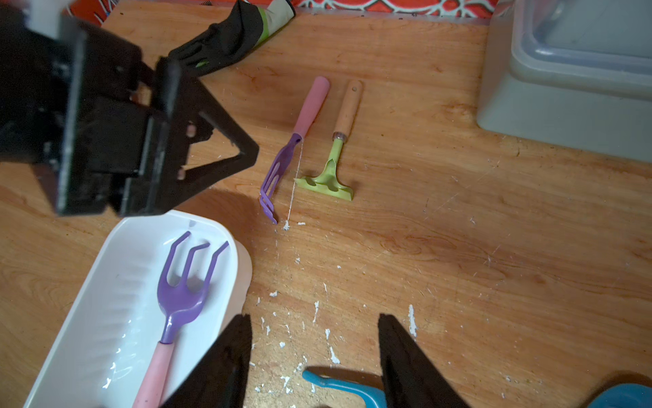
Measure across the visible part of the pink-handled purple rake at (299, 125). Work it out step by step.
Actual size ≈ 20.9 cm
Edges: (265, 214), (318, 76)
Size in pixels = √((318 − 265)² + (214 − 76)²) = 148 px
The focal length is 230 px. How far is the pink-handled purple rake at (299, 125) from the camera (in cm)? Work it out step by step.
Distance = focal length × actual size / size in pixels = 230 × 20.9 / 148 = 32.5 cm
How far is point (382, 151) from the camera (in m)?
0.311
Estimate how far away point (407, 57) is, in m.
0.356
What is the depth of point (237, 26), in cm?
41.2
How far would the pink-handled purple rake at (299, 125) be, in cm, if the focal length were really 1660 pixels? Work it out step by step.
Distance = focal length × actual size / size in pixels = 1660 × 20.9 / 148 = 234.4 cm
